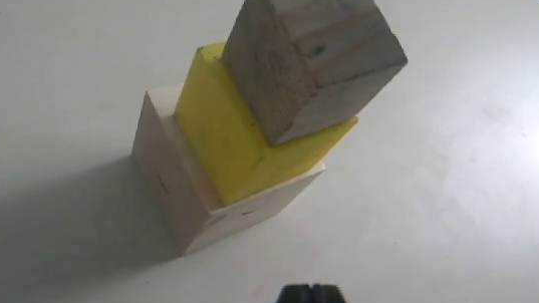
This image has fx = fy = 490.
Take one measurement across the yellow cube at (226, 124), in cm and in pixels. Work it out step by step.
Physical span ≈ 7.9 cm
Edge pixels: (179, 98), (307, 170)
Span in the image = √((307 - 179)² + (170 - 98)²) = 147 px
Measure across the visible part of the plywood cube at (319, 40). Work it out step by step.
Physical span ≈ 6.6 cm
Edge pixels: (239, 86), (377, 8)
Span in the image = √((377 - 239)² + (86 - 8)²) = 159 px
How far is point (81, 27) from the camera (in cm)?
35.9
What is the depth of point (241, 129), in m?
0.22
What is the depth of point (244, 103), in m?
0.22
